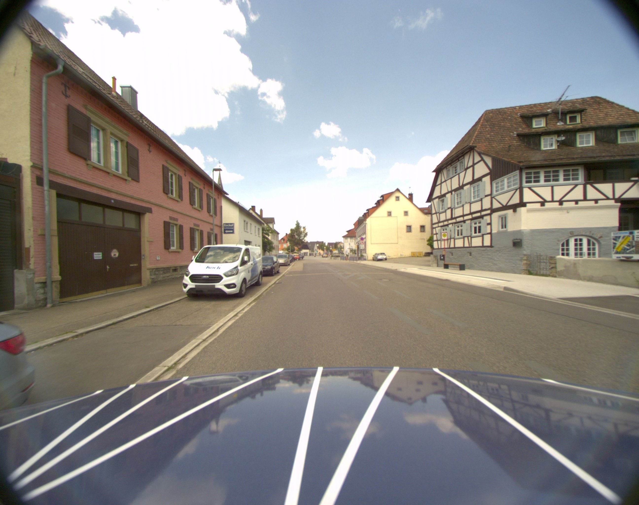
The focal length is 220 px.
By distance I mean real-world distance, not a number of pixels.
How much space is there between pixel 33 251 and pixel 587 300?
54.6 ft

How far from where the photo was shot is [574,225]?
12077 millimetres

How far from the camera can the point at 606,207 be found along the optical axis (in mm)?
11789

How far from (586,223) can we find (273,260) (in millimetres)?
19073

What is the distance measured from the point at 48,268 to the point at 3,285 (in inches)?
34.7

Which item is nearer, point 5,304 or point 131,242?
point 5,304

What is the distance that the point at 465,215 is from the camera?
1700 centimetres

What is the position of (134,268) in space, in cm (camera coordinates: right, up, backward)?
(-867, -62, -1045)

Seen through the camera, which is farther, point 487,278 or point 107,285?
point 487,278

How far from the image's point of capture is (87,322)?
211 inches

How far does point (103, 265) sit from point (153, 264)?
2.61 metres

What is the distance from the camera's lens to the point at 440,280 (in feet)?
42.6

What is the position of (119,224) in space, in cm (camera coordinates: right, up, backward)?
(-962, 144, -1074)

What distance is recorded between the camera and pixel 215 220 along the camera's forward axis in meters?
19.7

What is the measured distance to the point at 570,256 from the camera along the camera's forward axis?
40.1 ft

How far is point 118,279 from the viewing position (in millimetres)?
9515

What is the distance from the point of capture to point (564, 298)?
7.43 metres

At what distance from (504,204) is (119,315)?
736 inches

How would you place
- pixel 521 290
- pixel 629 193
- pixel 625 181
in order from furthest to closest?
pixel 625 181, pixel 629 193, pixel 521 290

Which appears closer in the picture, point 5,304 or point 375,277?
point 5,304

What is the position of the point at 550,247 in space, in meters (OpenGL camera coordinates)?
(12.61, 0.42, -12.29)

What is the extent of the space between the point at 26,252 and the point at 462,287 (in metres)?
15.4

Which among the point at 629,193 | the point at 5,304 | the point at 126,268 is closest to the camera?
the point at 5,304
